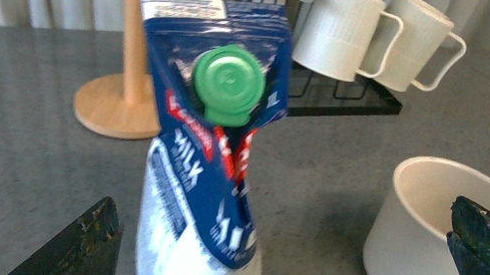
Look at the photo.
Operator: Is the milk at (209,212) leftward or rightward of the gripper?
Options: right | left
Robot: left
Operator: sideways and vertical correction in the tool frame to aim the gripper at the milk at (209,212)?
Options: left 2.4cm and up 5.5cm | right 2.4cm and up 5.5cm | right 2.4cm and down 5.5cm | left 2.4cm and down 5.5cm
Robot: left 2.4cm and down 5.5cm
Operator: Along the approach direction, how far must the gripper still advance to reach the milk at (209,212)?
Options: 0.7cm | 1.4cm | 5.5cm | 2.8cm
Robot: 5.5cm
